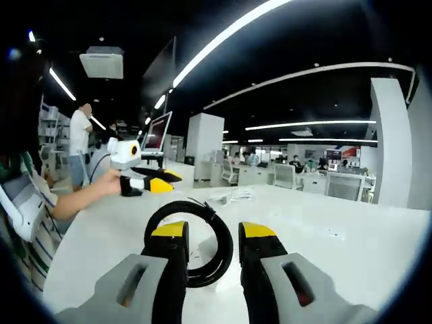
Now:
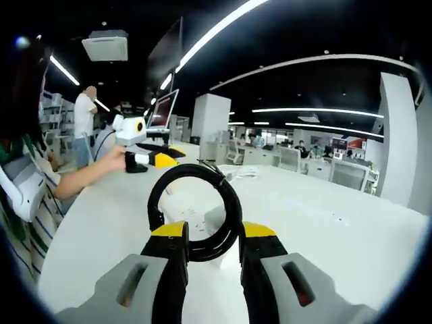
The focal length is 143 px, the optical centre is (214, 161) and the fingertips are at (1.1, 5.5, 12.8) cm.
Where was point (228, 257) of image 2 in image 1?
[222, 282]
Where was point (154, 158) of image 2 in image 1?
[149, 183]
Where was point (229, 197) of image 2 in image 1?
[221, 229]
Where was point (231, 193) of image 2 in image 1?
[222, 226]
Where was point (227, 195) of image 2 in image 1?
[218, 228]
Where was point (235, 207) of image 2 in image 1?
[227, 238]
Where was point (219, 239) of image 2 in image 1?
[212, 267]
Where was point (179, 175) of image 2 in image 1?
[172, 212]
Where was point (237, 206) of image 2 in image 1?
[229, 237]
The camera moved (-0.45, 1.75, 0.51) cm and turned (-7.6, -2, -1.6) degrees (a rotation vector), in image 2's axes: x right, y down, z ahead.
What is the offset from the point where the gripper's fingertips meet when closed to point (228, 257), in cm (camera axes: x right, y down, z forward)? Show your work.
In image 1: (222, 282)
Lens distortion: too large to triangulate
Depth by eye ≈ 17.7 cm
Right of the camera ≈ 1.9 cm
Down from the camera ≈ 14.1 cm
Offset = (right, down, depth) - fingertips = (1.9, 14.1, 17.7) - (1.1, 5.5, 12.8) = (0.8, 8.6, 4.9) cm
If I closed now, would that point be between the fingertips? no
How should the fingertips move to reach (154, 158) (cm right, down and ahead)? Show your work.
In image 1: (149, 183)
Lens distortion: small
Corrected for the turn = (149, 183) rotated by (7.6, 2, 1.6) degrees = (155, 162)
Shift in y = 162 - 158 = 4 px, too small to triangulate
Depth by eye ≈ 29.3 cm
Right of the camera ≈ -13.1 cm
Down from the camera ≈ -0.6 cm
Offset = (right, down, depth) - fingertips = (-13.1, -0.6, 29.3) - (1.1, 5.5, 12.8) = (-14.2, -6.1, 16.5) cm
If I closed now, would that point be between the fingertips? no
